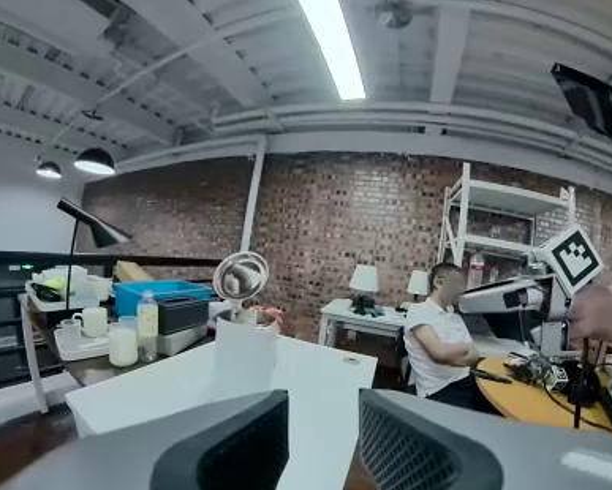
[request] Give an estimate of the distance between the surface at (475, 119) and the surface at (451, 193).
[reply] About 77 cm
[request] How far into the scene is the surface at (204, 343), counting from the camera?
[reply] About 84 cm
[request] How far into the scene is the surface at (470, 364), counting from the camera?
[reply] About 103 cm
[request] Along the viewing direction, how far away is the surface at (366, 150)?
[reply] About 257 cm
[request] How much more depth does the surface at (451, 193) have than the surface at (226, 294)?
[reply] About 152 cm
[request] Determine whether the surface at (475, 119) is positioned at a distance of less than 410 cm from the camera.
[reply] Yes
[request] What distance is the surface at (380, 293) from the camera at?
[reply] About 237 cm
